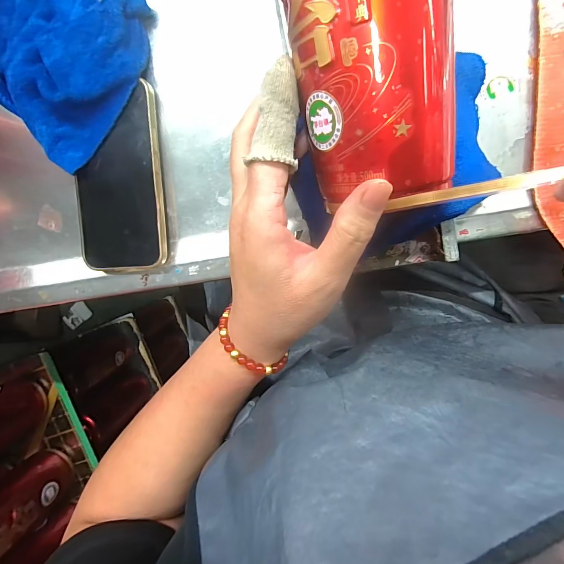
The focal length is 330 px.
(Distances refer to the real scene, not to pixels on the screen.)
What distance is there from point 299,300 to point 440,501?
4.31 inches

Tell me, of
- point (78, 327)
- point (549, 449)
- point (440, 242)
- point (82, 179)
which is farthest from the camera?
point (78, 327)

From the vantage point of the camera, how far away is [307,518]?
0.493ft

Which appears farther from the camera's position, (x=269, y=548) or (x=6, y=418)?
(x=6, y=418)

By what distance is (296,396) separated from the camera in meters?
0.196

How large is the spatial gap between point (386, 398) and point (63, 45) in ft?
1.083

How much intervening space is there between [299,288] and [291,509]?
100 millimetres

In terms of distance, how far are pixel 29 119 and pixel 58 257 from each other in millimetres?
119

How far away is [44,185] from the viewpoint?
31.2cm

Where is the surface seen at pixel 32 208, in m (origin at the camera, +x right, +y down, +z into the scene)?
(-0.233, -0.070, 0.319)

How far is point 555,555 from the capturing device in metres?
0.129

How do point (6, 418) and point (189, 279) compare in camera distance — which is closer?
point (189, 279)

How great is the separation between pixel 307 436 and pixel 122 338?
0.651 metres

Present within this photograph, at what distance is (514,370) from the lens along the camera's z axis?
0.742ft

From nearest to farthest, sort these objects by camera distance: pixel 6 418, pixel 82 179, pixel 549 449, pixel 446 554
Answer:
pixel 446 554 → pixel 549 449 → pixel 82 179 → pixel 6 418

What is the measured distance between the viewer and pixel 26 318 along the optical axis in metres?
1.019

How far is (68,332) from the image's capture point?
1.105 metres

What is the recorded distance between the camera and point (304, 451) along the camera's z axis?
171 millimetres

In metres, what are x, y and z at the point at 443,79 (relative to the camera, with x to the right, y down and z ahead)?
(0.082, -0.103, 0.155)

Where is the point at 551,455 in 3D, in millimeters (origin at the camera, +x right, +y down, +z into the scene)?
(126, 81, 155)

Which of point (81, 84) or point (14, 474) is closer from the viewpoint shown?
point (81, 84)

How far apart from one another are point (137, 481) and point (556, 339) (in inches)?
12.78

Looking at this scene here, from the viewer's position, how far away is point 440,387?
0.623 ft
